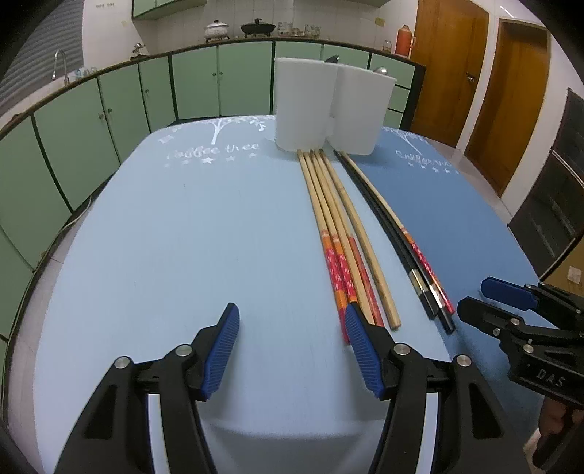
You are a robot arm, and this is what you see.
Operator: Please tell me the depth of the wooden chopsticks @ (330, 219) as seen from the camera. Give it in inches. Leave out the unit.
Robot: 7.4
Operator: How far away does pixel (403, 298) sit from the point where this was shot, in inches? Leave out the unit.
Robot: 5.8
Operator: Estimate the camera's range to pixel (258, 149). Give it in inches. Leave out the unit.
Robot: 10.7
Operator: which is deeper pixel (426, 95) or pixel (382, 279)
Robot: pixel (426, 95)
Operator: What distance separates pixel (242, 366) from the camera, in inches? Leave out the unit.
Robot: 4.4
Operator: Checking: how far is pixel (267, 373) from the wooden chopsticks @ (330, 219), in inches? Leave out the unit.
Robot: 5.2
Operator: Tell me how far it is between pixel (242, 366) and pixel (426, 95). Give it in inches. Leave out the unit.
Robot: 106.7
